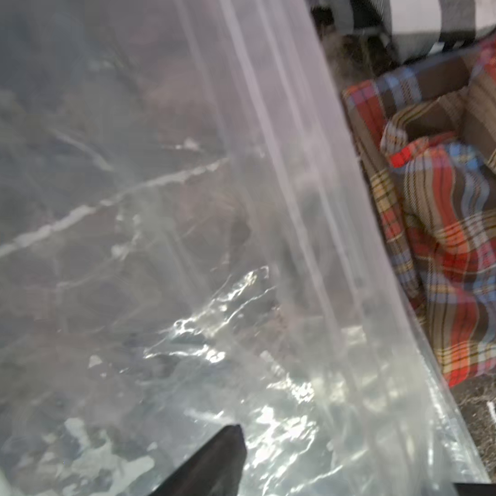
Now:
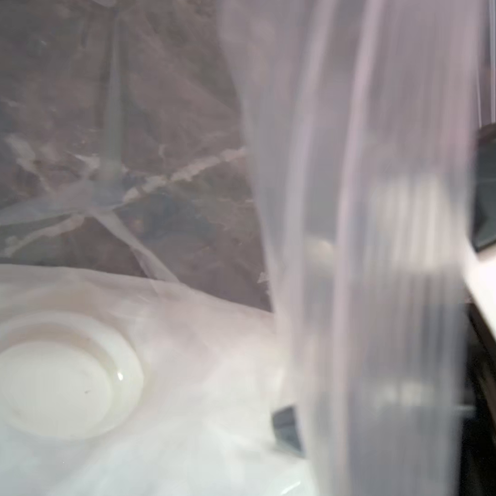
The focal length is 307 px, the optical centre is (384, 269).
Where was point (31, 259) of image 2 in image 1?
out of view
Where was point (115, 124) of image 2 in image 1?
out of view
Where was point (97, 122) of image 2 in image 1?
out of view
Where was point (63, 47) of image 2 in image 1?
out of view
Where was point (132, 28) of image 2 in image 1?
out of view
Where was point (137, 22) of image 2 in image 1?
out of view
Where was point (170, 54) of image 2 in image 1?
out of view
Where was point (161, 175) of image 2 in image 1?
out of view
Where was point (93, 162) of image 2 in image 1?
out of view
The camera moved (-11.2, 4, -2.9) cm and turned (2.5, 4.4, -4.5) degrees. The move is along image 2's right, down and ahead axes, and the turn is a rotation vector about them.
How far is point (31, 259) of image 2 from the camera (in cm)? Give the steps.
Same point in image 1: out of view, so can't triangulate
Depth ≈ 14.5 cm
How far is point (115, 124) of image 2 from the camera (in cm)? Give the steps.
Same point in image 1: out of view, so can't triangulate
Depth ≈ 15.3 cm
